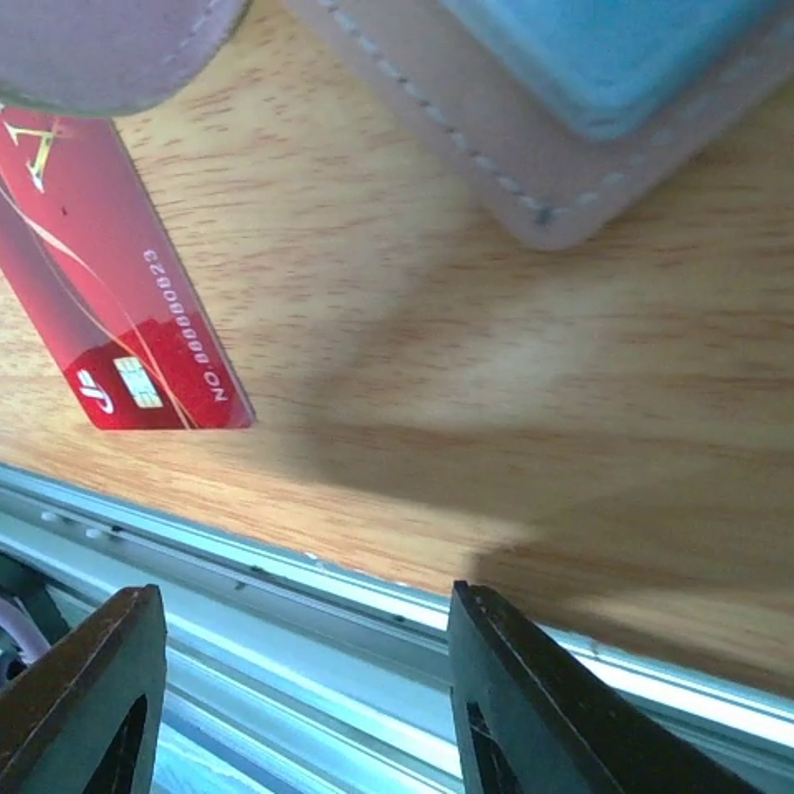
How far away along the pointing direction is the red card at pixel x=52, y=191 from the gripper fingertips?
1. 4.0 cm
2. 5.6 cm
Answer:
1. 4.0 cm
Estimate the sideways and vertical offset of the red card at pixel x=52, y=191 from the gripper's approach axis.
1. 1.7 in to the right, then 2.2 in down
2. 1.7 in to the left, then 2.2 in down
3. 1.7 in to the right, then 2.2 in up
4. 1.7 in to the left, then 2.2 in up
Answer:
4. 1.7 in to the left, then 2.2 in up
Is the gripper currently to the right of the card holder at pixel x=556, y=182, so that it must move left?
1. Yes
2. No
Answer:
2. No
